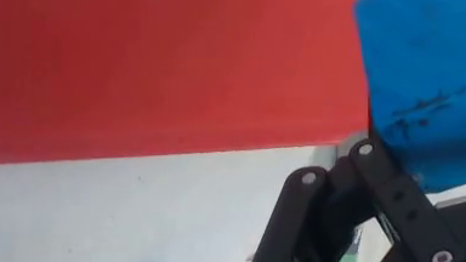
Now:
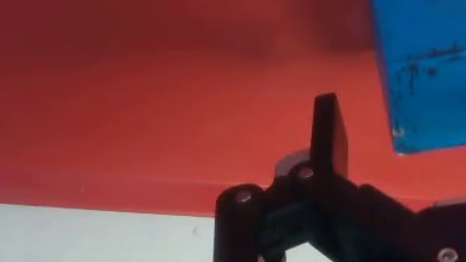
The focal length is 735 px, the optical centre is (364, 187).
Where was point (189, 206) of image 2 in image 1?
[112, 148]
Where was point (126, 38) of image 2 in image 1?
[8, 22]
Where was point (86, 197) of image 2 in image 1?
[36, 150]
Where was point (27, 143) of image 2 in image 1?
out of view
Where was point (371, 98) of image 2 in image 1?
[201, 36]
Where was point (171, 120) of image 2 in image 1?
[69, 80]
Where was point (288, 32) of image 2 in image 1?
out of view
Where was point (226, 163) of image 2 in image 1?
[126, 110]
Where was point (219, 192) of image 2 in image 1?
[132, 135]
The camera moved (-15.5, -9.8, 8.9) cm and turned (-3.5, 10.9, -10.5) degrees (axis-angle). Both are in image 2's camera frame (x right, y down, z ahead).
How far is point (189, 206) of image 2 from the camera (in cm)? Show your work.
Same point in image 1: (112, 148)
Lens distortion: small
Corrected for the turn = (112, 148) rotated by (3.5, -10.9, 10.5) degrees = (-42, 34)
Parallax in x = -42 - 189 = -231 px
Pixels from centre = -42 - 364 = -406 px
Depth = (focal length * move right - pixels from centre * move ahead) / parallax = (735 * (-15.5) - (-406) * 8.9) / (-231) = (-11392.5 - (-3613.4)) / (-231) = -7779.1 / (-231) = 33.7 cm
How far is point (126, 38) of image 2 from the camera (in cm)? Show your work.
Same point in image 1: (8, 22)
Lens distortion: too large to triangulate
Depth by eye ~ 25.9 cm
